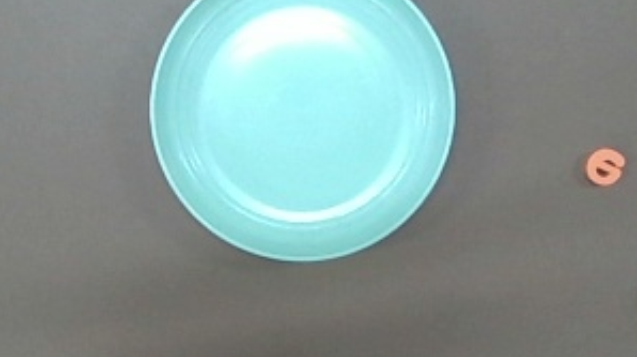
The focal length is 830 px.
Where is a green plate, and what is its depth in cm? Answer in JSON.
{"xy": [304, 107], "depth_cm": 55.6}
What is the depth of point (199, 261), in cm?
57.5
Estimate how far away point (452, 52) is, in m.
0.56
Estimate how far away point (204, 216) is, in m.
0.55
